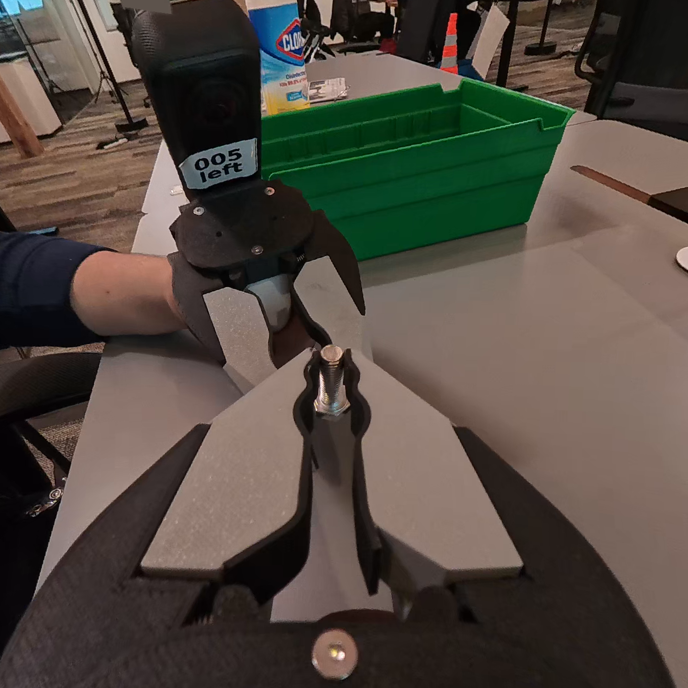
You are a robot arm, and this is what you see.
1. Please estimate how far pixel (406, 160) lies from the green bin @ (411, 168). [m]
About 0.009m
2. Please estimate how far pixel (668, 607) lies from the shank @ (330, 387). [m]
About 0.180m
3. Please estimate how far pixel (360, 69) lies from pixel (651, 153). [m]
About 1.031m
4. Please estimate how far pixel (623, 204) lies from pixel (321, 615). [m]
About 0.515m
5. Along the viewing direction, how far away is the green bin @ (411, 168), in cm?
About 36.4cm
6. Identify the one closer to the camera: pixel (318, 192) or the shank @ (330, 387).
The shank @ (330, 387)
